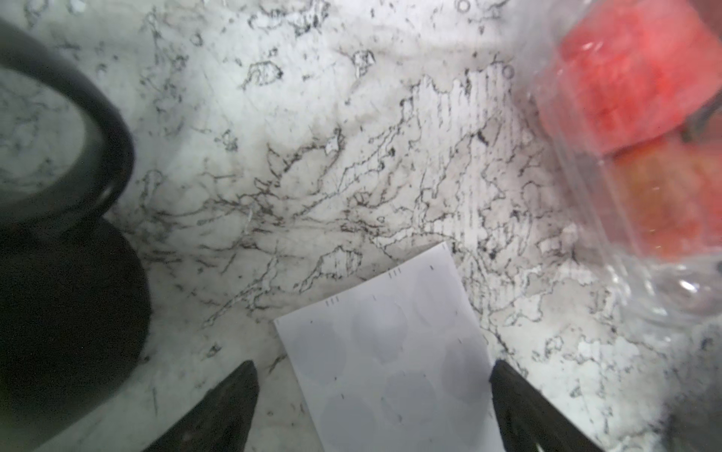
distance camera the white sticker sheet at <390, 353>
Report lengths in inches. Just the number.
3.8
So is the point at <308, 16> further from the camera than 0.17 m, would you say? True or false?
false
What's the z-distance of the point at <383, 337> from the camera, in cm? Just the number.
9.7
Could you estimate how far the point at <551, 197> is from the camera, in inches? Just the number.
3.9
